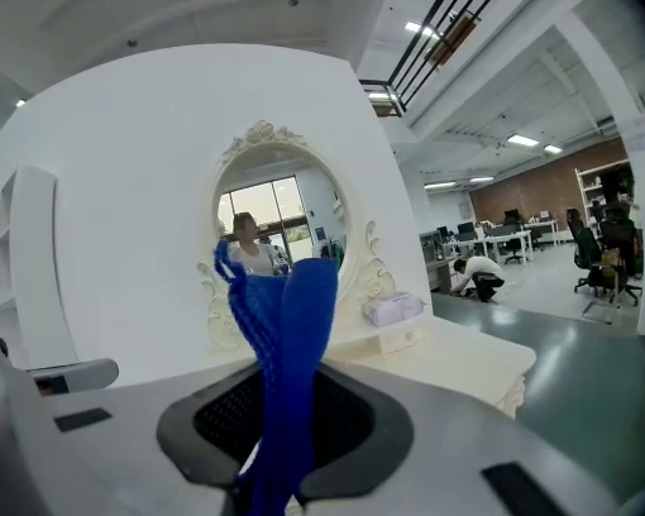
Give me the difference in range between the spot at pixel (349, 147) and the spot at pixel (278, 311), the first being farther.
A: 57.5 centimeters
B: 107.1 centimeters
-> A
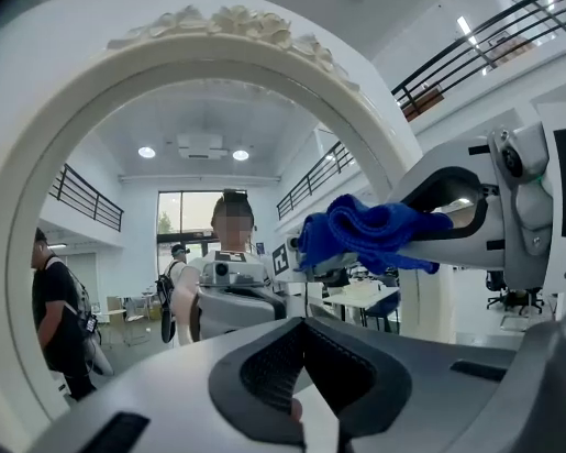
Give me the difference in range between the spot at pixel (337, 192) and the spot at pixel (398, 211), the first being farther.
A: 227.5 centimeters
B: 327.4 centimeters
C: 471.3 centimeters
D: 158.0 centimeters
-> B
